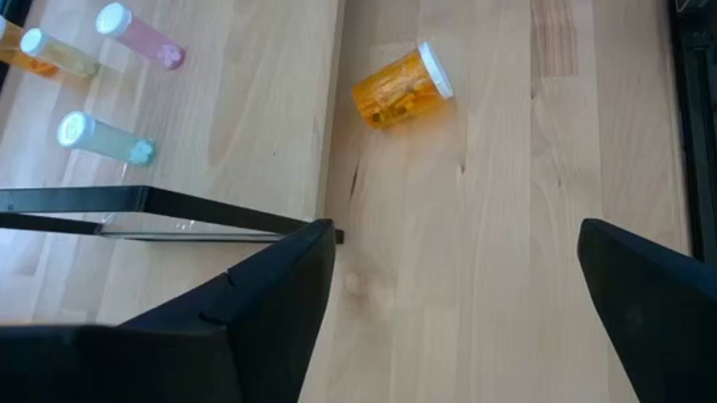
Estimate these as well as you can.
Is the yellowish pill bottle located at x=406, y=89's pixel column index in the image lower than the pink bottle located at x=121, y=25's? No.
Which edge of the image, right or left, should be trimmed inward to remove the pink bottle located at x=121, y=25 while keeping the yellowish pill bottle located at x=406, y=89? Left.
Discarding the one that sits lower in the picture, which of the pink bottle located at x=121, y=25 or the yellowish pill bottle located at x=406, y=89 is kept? The pink bottle.
